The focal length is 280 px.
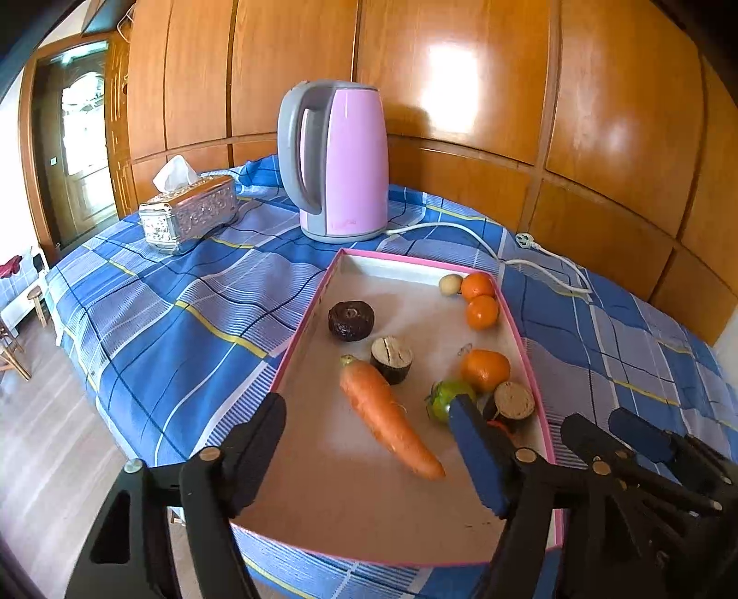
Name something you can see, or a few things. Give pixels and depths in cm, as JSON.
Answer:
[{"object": "silver tissue box", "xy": [189, 214], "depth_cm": 38.3}, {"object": "carrot", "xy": [387, 414], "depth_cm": 17.1}, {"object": "pink kettle", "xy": [343, 161], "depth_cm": 33.8}, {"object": "pink-rimmed tray", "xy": [302, 341], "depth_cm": 22.5}]

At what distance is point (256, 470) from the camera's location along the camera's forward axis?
0.08 metres

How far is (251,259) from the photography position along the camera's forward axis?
1.226 feet

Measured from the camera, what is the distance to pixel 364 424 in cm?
18.9

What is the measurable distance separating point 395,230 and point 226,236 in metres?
0.29

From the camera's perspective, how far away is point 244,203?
21.33 inches

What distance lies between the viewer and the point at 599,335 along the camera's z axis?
303mm

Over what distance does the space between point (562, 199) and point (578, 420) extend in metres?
0.50

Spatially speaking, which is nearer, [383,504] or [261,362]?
[383,504]

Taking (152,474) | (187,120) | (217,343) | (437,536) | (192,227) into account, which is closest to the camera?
(152,474)

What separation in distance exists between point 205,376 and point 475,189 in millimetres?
546

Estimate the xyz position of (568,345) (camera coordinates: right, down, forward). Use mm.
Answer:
(247, 30, 280)

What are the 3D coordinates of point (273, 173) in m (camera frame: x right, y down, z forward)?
(-0.234, -0.370, 0.618)

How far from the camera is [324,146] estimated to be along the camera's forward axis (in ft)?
1.05

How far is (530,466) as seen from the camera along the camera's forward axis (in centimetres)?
6.5

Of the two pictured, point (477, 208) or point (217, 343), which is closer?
point (217, 343)

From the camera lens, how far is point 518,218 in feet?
1.59

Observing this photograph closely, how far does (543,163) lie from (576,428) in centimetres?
51.3
